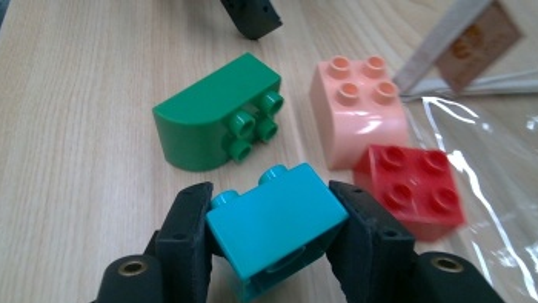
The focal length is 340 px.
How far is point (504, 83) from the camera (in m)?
0.172
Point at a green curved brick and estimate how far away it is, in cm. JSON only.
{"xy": [214, 119], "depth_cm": 11.8}
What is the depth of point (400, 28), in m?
0.200
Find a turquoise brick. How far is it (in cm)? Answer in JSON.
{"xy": [275, 223], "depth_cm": 8.0}
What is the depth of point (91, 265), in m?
0.122
